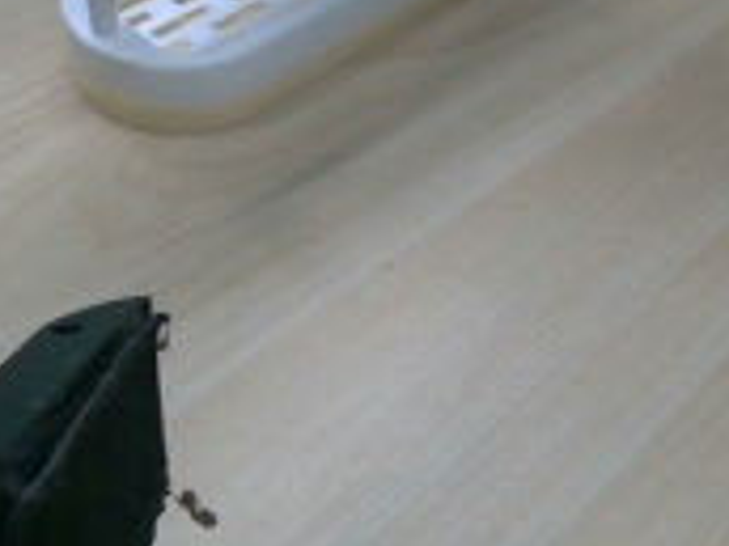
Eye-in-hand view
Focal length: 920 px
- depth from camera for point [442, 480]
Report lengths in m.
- 0.206m.
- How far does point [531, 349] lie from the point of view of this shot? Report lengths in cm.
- 23.1cm.
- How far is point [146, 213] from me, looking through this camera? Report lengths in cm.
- 25.0cm.
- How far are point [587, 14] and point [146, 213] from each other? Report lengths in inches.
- 6.9in.
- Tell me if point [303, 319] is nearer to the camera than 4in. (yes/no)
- No.
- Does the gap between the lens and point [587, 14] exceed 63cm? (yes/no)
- No.
